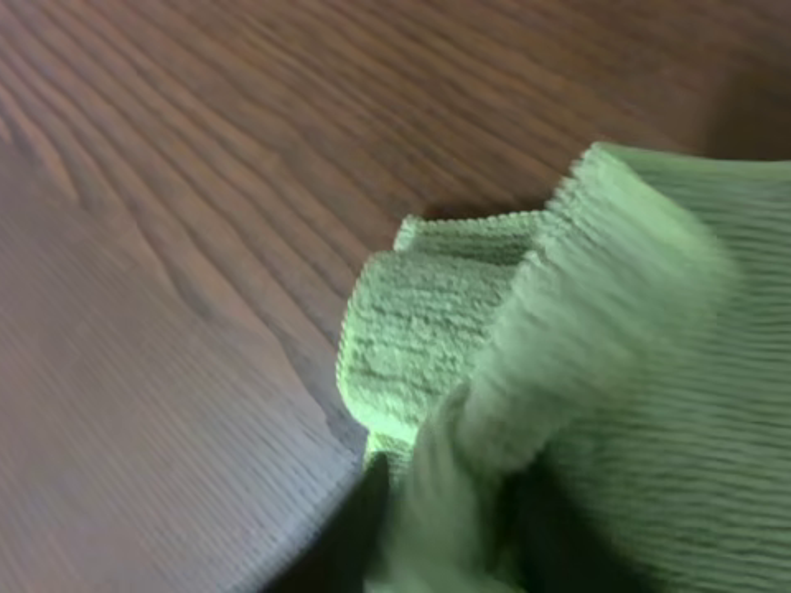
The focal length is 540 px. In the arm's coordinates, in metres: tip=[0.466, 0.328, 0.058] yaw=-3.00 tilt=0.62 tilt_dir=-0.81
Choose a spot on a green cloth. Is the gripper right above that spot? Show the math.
Green cloth: pixel (762, 438)
Where the gripper would land: (447, 490)
Error right in the picture ~ 0.054 m
Error up in the picture ~ 0.006 m
Picture right, in the arm's axes = (cos(yaw), sin(yaw)) = (cos(-3.00), sin(-3.00)) = (-0.990, -0.141)
Picture up, in the arm's axes = (-sin(yaw), cos(yaw)) = (0.141, -0.990)
Move = error right * picture right + error up * picture up = 0.054 * (-0.990, -0.141) + 0.006 * (0.141, -0.990) = (-0.053, -0.014) m
New position = tip + move = (0.466, 0.328) + (-0.053, -0.014) = (0.413, 0.314) m
Length of the move = sqrt((-0.053)**2 + (-0.014)**2) = 0.055 m
Lined up (within 0.02 m)? 0.055 >= 0.02, so no
